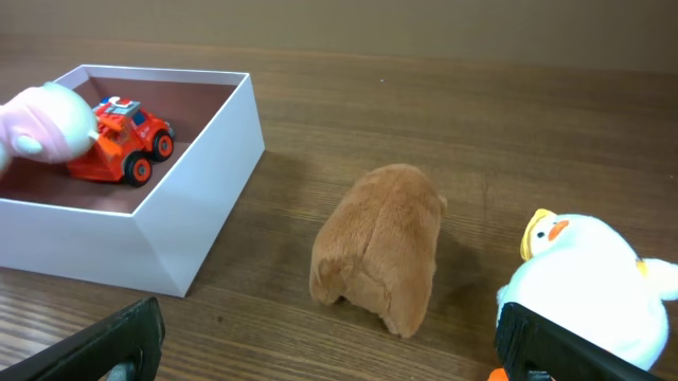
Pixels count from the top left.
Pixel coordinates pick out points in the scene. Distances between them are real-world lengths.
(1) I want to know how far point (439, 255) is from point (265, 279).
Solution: 141 mm
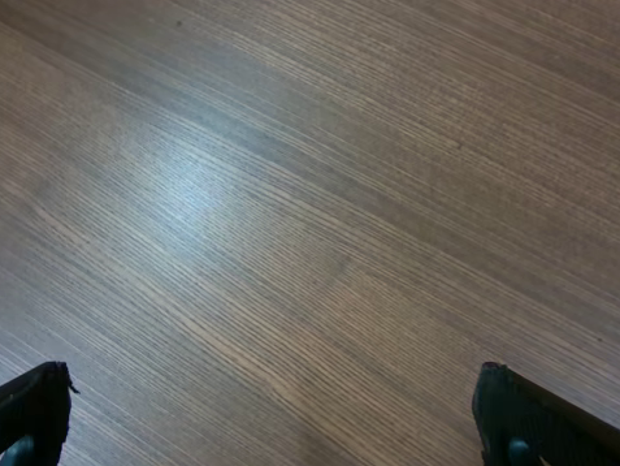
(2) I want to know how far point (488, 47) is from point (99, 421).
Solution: 360 mm
